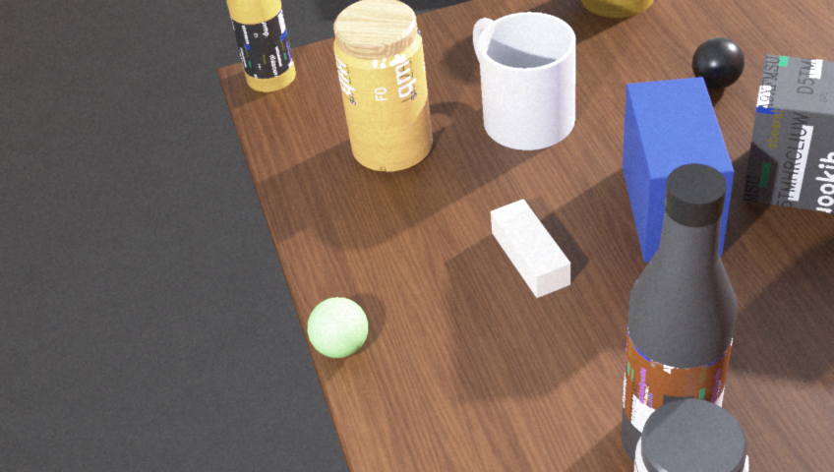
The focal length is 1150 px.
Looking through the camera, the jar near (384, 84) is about 88.1 cm away.
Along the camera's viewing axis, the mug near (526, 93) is 91.5 cm out.
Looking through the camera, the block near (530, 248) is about 84.9 cm away.
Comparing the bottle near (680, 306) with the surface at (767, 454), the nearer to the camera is the bottle near (680, 306).
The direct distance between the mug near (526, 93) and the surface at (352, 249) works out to 18.6 cm.
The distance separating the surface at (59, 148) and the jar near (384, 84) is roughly 127.7 cm.
